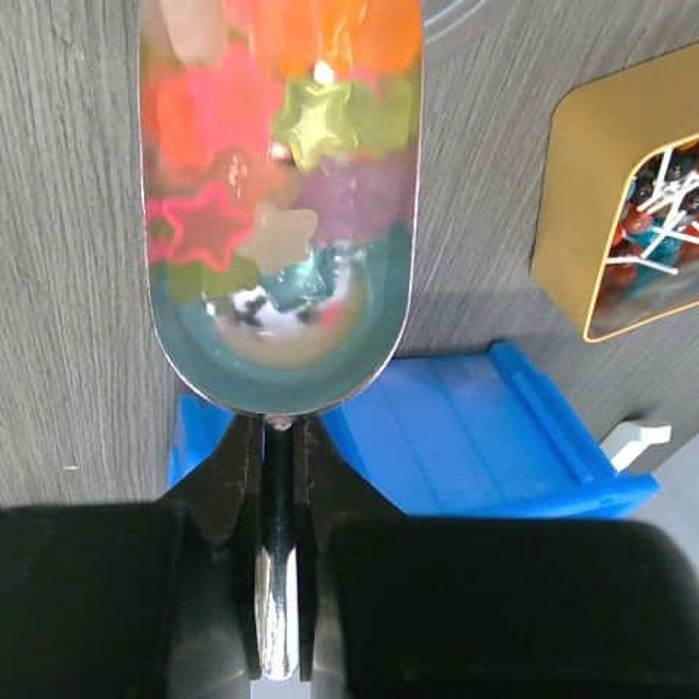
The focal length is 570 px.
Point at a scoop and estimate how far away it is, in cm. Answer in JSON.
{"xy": [280, 105], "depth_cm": 11.0}
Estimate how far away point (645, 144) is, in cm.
20.2
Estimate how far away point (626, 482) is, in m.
0.29
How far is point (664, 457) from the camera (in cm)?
61.7
